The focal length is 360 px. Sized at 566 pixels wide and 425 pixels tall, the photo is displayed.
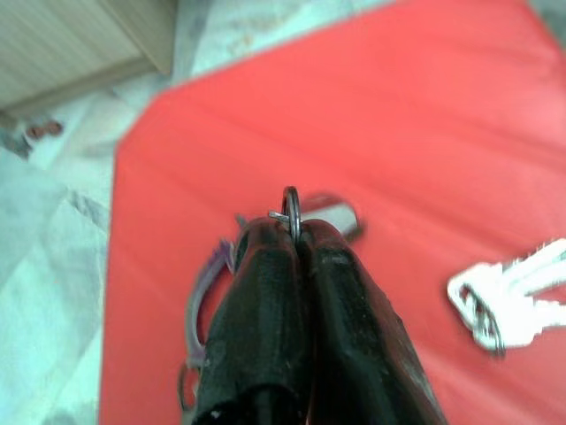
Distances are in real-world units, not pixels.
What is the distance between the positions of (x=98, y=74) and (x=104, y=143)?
177 millimetres

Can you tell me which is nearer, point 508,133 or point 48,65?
point 508,133

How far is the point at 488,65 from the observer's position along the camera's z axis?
0.171m

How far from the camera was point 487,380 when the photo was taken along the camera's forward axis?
121 millimetres

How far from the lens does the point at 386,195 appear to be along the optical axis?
0.528 feet

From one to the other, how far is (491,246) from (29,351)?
922 mm

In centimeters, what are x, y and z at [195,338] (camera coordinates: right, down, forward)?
(-3.9, 5.7, 15.8)

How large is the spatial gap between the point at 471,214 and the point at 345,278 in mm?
106

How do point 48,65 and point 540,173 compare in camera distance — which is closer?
point 540,173

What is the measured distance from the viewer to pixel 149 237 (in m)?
0.198

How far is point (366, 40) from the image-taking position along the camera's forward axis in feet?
0.659

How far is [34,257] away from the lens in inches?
33.46

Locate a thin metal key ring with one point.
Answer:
(291,212)

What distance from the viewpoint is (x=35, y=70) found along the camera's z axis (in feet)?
2.858

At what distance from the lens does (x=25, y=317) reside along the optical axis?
2.613ft

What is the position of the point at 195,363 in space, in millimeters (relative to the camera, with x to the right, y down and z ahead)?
(-37, 66, 154)

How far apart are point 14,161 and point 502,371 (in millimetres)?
1214

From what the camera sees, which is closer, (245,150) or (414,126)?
(414,126)
